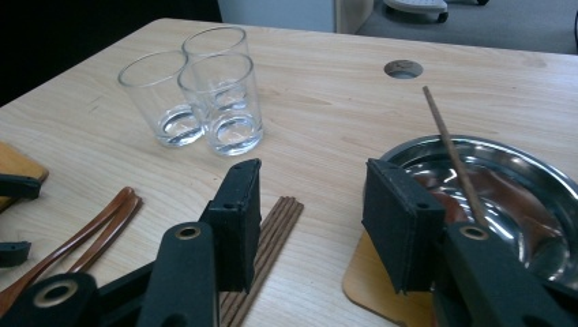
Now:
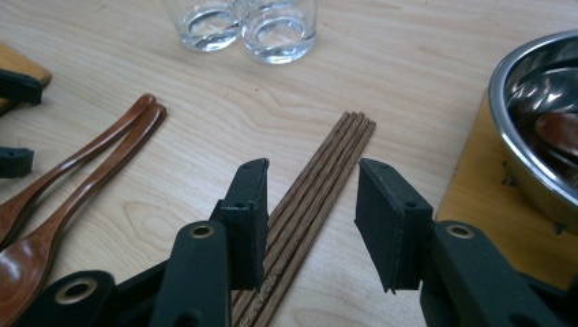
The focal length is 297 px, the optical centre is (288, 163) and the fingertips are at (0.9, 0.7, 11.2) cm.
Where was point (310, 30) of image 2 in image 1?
[257, 126]
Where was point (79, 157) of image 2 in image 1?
[70, 244]
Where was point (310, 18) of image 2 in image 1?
[256, 115]
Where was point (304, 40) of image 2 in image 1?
[253, 134]
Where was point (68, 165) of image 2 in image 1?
[60, 253]
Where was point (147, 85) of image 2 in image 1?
[128, 177]
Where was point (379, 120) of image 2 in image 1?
[307, 201]
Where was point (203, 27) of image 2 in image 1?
[175, 127]
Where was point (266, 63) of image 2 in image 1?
[223, 155]
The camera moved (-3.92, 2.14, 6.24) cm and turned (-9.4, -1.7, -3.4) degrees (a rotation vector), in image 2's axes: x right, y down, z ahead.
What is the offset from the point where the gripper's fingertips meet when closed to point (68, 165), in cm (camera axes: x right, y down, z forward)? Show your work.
Match in image 1: (60, 253)
Lens distortion: small
Without the rotation = (60, 253) rotated by (9.4, 1.7, 3.4) degrees = (77, 188)
Parallax in y = 188 - 165 = 23 px
Pixels from centre = 188 - 163 = 25 px
Depth = (focal length × move down - pixels from centre × move ahead) / parallax = (297 × 2.14 - 25 × 6.24) / 23 = (635.58 - 156) / 23 = 479.58 / 23 = 20.9 cm
Right of the camera = (x - centre x) × depth / focal length = (68 - 288) × 20.9 / 297 = -15.5 cm
Down from the camera = (y - centre y) × depth / focal length = (165 - 163) × 20.9 / 297 = 0.1 cm
From the fingertips = (right, down, depth) - fingertips = (-15.5, 0.1, 20.9) - (0.9, 0.7, 11.2) = (-16.4, -0.6, 9.7) cm
Between the fingers? no
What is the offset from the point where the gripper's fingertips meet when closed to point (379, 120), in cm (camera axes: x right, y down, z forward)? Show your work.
Match in image 1: (307, 201)
Lens distortion: small
Without the rotation = (307, 201) rotated by (9.4, 1.7, 3.4) degrees = (315, 153)
Parallax in x = 315 - 379 = -64 px
Pixels from centre = 315 - 288 = 27 px
Depth = (focal length × move right - pixels from centre × move ahead) / parallax = (297 × (-3.92) - 27 × 6.24) / (-64) = (-1164.24 - 168.48) / (-64) = -1332.72 / (-64) = 20.8 cm
Right of the camera = (x - centre x) × depth / focal length = (379 - 288) × 20.8 / 297 = 6.4 cm
Down from the camera = (y - centre y) × depth / focal length = (120 - 163) × 20.8 / 297 = -3.0 cm
From the fingertips = (right, down, depth) - fingertips = (6.4, -3.0, 20.8) - (0.9, 0.7, 11.2) = (5.5, -3.7, 9.6) cm
Between the fingers? no
